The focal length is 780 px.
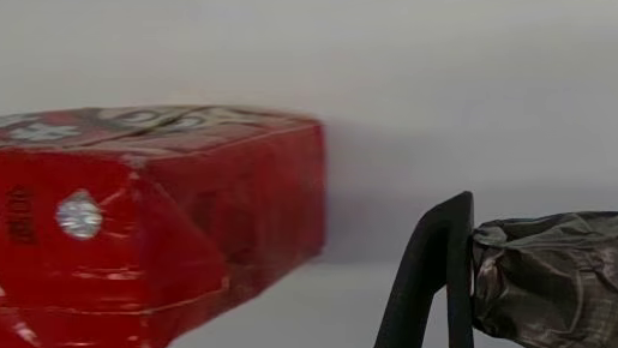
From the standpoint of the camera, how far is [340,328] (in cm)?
20.0

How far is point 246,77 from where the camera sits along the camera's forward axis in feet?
0.662

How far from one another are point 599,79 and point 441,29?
0.132 feet

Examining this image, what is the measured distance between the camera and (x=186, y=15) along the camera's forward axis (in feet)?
0.672

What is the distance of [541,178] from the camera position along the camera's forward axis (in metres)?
0.182

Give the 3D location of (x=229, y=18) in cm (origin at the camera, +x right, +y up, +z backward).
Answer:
(-1.7, 3.7, -20.2)

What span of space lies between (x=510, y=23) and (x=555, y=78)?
0.017 meters

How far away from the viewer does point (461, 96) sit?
189mm

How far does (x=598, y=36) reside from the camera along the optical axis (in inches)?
7.07

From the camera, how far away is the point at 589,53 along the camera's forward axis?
180 millimetres

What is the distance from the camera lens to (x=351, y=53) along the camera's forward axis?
0.195 m

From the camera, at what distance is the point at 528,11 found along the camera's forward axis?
0.184 metres

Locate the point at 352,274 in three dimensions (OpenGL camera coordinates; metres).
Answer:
(0.011, -0.025, -0.197)

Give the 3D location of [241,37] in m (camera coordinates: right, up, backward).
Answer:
(-0.015, 0.033, -0.201)

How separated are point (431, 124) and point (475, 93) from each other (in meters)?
0.013
